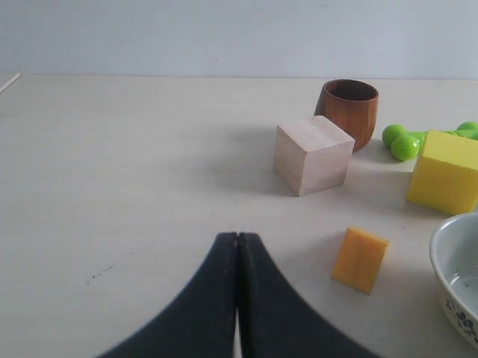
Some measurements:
**how far away is the cheese wedge from the camera in this shot
In centimetres, please.**
30.0

**What's the overall length of the cheese wedge, in centimetres?**
4.8

